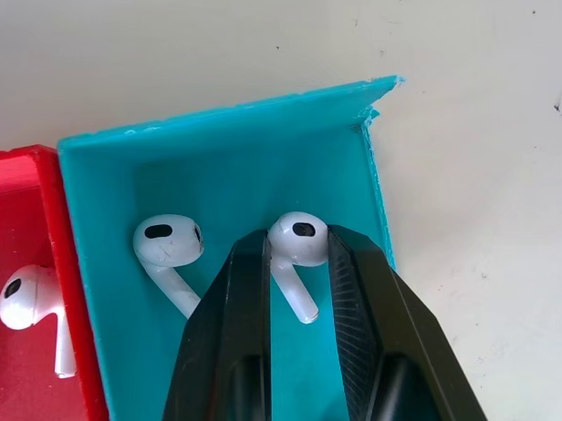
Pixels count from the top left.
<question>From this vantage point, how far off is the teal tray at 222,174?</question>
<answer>It's 10.7 centimeters away.</answer>
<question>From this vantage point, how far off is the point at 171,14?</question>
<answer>It's 11.1 centimeters away.</answer>
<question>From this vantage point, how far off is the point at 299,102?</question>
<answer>It's 7.8 centimeters away.</answer>
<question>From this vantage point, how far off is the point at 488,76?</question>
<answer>It's 11.5 centimeters away.</answer>
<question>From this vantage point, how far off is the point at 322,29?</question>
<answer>It's 11.2 centimeters away.</answer>
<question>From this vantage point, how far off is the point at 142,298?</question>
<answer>It's 9.8 centimeters away.</answer>
